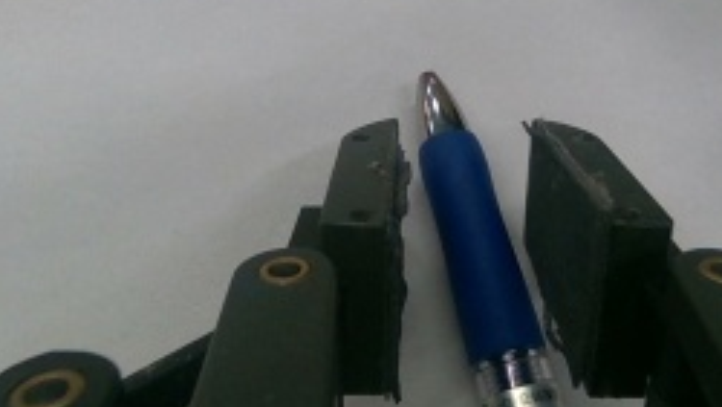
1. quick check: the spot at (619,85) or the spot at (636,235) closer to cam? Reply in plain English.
Should be the spot at (636,235).
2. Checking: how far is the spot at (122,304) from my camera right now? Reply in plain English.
10.6 cm or so.
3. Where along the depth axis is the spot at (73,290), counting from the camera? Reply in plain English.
About 10.8 cm from the camera.
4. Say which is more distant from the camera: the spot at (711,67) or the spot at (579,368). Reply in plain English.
It would be the spot at (711,67).
